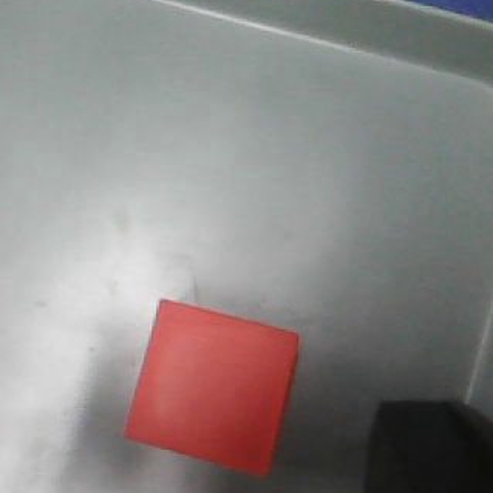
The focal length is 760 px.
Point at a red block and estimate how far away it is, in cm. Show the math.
Pixel: (210, 399)
Opposite edges: (143, 367), (285, 405)
Apparent size = √((285 - 143)² + (405 - 367)²) = 147 px
True size ≈ 3.4 cm
Depth = focal length · true size / apparent size = 760 · 3.4 / 147 = 17.6 cm
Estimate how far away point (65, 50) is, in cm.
24.0
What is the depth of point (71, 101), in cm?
23.8
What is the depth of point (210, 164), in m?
0.228
